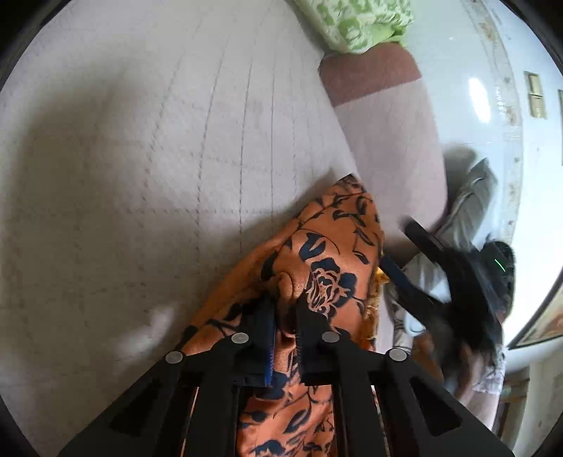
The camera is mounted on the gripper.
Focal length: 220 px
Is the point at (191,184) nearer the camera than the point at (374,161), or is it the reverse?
the point at (191,184)
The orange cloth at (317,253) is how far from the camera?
5.2 inches
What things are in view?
Patterned orange cloth, pillows, pale upholstery, dark gripper
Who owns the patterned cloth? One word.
Unknown
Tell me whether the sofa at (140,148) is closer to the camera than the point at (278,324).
yes
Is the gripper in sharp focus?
No, it's partly blurred
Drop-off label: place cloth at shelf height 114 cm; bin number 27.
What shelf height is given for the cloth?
The shelf height given for the cloth is 114 cm.
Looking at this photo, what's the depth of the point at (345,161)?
10.4 inches
